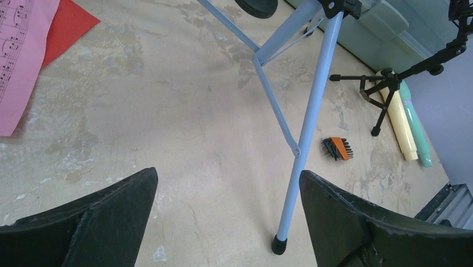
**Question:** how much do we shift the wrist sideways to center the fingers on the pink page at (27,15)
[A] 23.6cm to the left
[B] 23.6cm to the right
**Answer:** A

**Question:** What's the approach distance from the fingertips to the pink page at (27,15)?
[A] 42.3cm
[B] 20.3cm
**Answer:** B

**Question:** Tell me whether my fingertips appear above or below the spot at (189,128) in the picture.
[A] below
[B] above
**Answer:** A

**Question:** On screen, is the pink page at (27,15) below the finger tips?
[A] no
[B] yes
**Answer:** A

